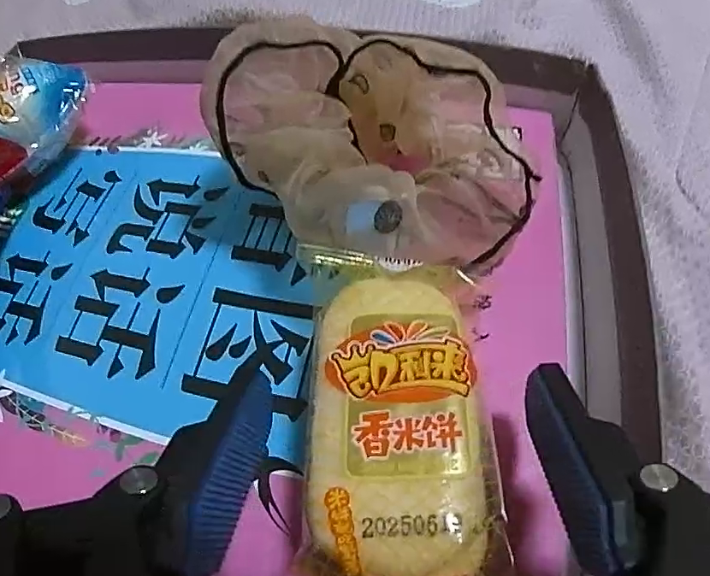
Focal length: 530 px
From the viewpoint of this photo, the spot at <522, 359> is 14.7 centimeters away.
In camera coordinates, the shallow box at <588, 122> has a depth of 18.5 centimeters.
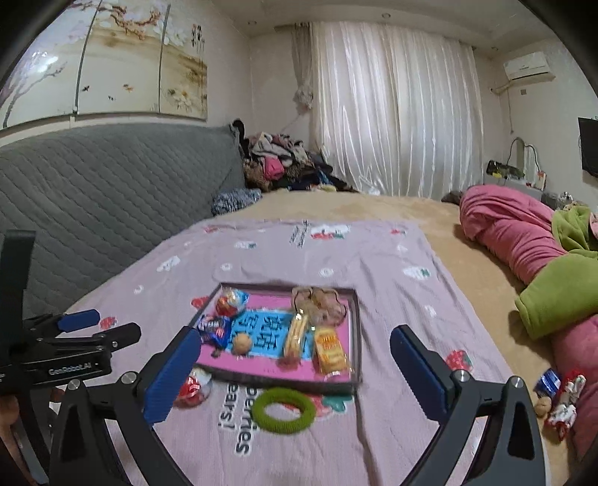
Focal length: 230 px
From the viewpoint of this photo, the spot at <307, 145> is 245.1 centimeters away.
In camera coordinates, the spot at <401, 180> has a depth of 232.5 centimeters.
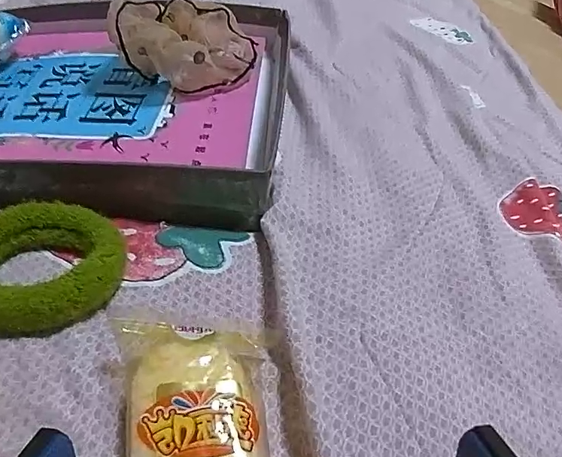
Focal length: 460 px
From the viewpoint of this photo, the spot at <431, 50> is 41.4 centimeters away.
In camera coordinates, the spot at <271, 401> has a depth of 15.3 centimeters.
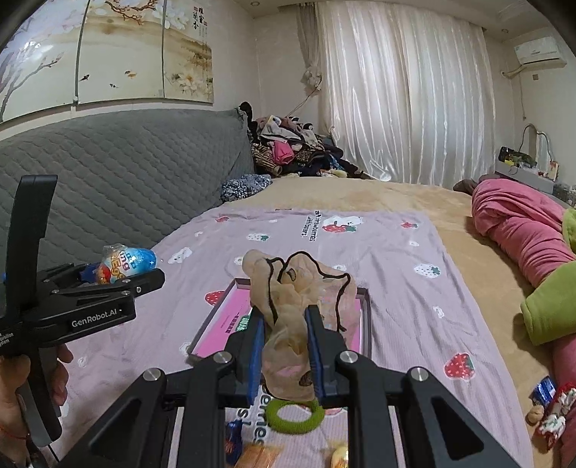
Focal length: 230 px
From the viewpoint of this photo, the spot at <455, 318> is 37.2 centimeters away.
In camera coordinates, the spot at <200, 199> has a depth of 116.6 centimeters.
